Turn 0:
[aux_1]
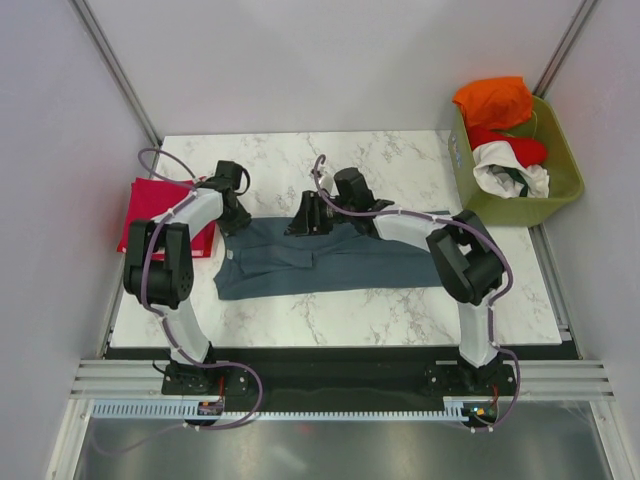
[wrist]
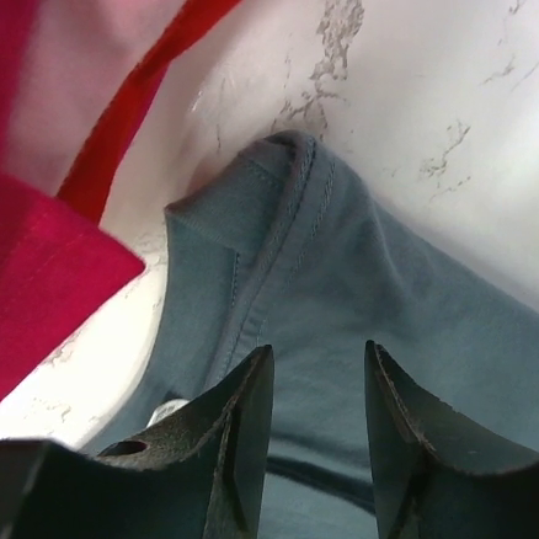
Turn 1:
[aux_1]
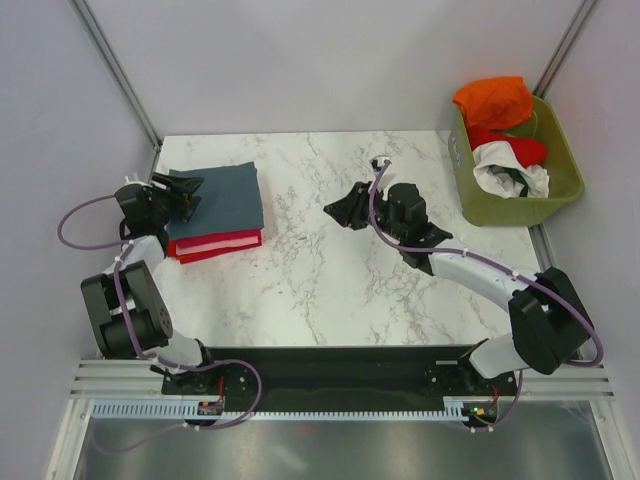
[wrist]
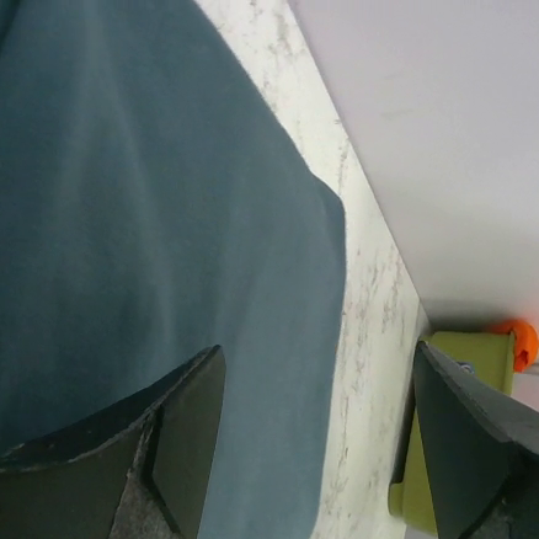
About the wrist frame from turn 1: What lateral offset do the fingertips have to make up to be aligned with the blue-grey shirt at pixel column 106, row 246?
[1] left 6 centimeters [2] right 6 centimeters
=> 1
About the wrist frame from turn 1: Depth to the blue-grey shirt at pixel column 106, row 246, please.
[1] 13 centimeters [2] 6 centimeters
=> 1
